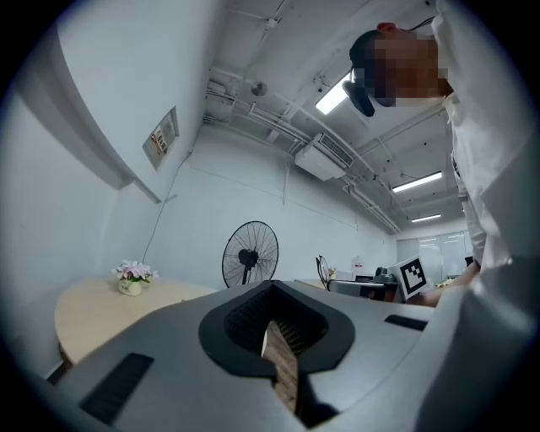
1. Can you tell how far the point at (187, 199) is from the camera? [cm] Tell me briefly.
Around 164 cm.
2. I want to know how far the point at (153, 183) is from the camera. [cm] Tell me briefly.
106 cm, roughly.
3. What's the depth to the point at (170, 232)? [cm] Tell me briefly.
It's roughly 146 cm from the lens.
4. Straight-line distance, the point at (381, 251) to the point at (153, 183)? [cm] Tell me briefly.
They're about 680 cm apart.
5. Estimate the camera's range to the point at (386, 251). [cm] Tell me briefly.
The depth is 437 cm.
